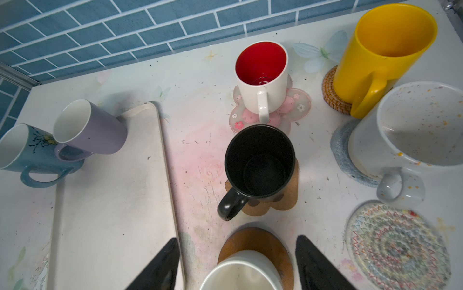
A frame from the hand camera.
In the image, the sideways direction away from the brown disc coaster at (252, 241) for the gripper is left.
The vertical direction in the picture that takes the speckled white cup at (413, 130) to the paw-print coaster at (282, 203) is down.
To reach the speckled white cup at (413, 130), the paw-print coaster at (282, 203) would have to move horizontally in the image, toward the right.
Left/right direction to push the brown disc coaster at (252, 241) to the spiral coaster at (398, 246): right.
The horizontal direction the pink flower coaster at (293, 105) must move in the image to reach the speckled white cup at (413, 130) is right.
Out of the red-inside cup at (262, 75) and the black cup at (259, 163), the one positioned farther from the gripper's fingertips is the red-inside cup.
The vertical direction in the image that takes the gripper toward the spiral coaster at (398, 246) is down.
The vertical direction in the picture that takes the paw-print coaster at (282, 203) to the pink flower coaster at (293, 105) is up.
